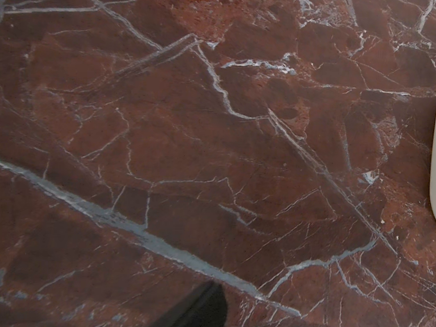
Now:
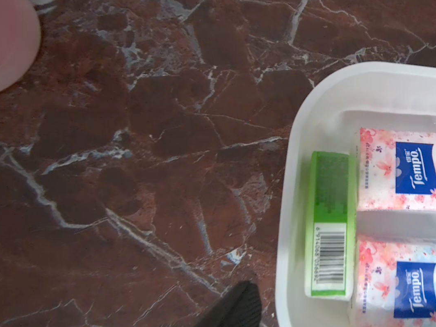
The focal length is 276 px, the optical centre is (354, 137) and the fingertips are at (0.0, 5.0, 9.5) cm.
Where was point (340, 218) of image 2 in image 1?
out of view
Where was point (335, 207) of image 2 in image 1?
out of view
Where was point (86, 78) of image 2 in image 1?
[269, 9]
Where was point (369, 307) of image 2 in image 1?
out of view
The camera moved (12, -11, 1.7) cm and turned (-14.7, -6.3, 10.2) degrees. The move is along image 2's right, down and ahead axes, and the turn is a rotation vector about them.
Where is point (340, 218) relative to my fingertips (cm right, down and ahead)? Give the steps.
Same point in image 1: out of view, so can't triangulate
Estimated depth ≈ 15.5 cm
Right of the camera ≈ -0.8 cm
Down from the camera ≈ 4.3 cm
From the fingertips = (right, down, depth) − fingertips = (-0.8, 4.3, 15.5) − (0.0, 5.0, 9.5) = (-0.8, -0.7, 6.0) cm
Would closing now pinch that exact spot? no
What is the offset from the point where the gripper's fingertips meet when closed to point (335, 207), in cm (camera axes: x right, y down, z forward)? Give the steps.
Same point in image 1: out of view, so can't triangulate
Estimated depth ≈ 15.6 cm
Right of the camera ≈ -1.1 cm
Down from the camera ≈ 3.7 cm
From the fingertips = (right, down, depth) − fingertips = (-1.1, 3.7, 15.6) − (0.0, 5.0, 9.5) = (-1.1, -1.3, 6.1) cm
Would closing now pinch that exact spot? no
